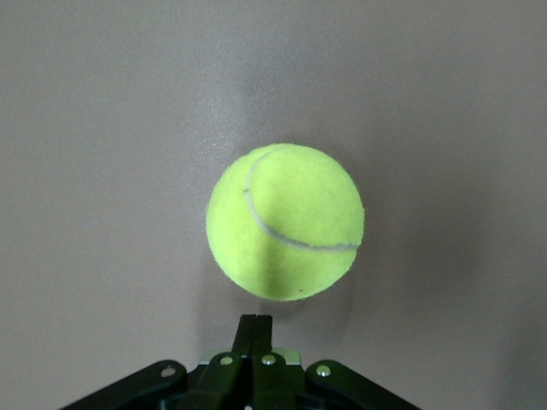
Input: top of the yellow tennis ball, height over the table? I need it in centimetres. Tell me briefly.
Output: It reaches 5.5 cm.
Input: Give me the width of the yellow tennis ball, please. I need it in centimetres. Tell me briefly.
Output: Just about 6.3 cm.
